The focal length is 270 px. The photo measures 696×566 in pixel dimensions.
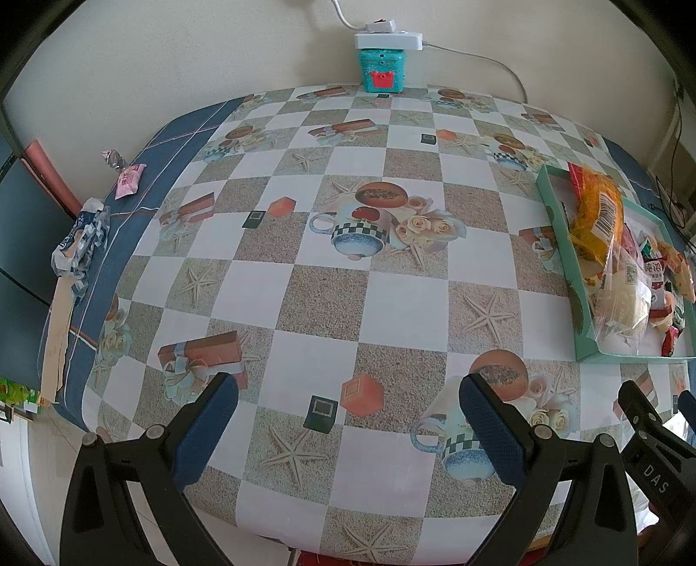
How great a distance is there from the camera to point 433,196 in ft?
0.834

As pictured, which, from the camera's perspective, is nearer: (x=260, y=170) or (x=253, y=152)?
(x=260, y=170)

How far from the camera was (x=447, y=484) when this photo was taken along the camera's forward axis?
144mm

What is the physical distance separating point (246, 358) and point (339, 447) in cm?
10.0

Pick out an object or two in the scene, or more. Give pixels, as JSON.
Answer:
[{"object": "crumpled wrapper", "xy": [81, 244]}, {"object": "white power strip", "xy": [389, 41]}, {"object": "pink candy", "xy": [128, 181]}]

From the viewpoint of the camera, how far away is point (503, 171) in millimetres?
265

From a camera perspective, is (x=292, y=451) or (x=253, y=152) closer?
(x=292, y=451)

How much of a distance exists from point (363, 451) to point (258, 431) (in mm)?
78

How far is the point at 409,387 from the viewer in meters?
0.179

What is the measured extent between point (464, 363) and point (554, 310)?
10.7 cm

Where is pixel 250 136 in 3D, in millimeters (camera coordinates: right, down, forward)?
(-155, -263, 355)

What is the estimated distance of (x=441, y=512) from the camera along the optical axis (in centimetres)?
13.4

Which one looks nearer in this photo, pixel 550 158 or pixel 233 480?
pixel 233 480

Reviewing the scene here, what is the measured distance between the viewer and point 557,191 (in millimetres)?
242

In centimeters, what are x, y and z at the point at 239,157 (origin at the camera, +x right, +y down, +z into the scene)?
(-15.6, -20.6, 32.8)

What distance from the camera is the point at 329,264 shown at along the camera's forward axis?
0.757ft

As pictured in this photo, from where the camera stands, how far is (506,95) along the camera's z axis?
0.361 metres

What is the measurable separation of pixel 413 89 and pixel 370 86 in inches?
3.34
